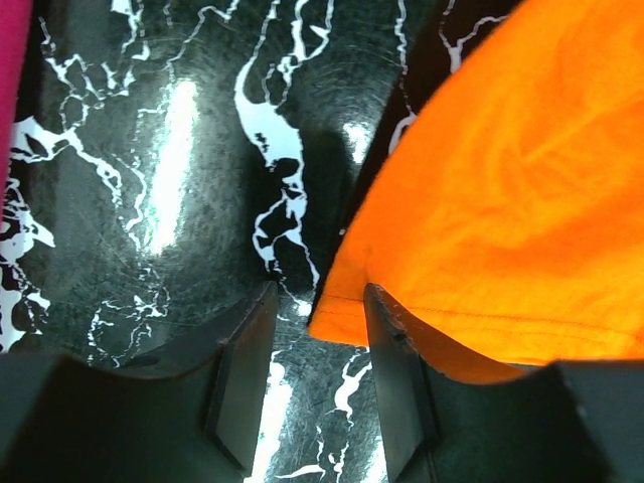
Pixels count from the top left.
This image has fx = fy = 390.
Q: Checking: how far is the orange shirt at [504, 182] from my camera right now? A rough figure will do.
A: 0.14 meters.
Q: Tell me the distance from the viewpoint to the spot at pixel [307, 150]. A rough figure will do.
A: 0.13 meters.
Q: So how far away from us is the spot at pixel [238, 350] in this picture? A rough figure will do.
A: 0.09 meters.
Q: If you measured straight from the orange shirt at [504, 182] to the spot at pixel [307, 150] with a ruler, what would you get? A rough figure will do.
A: 0.07 meters.
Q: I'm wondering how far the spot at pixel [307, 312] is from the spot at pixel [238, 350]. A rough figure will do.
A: 0.06 meters.
